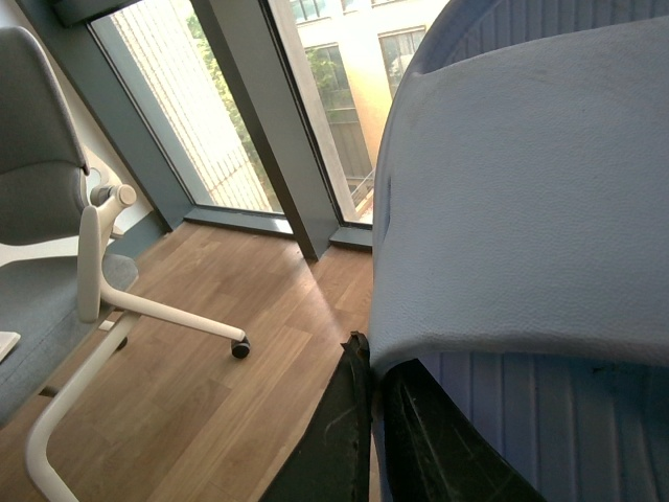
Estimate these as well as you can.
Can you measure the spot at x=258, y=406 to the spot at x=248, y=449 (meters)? 0.098 m.
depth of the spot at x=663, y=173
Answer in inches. 2.5 in.
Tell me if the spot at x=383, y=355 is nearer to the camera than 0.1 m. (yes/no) Yes.
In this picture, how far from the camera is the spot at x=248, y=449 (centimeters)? 83.0 cm.
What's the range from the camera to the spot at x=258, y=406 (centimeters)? 90.7 cm.
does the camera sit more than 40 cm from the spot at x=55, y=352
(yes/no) Yes.
